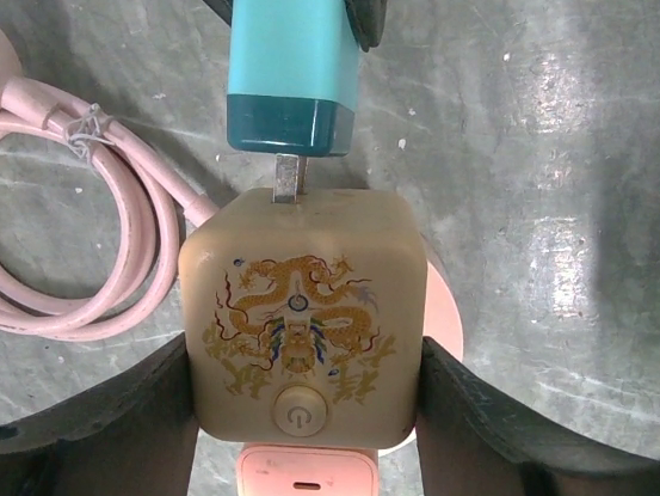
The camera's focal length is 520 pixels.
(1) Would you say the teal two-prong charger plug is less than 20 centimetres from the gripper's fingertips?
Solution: yes
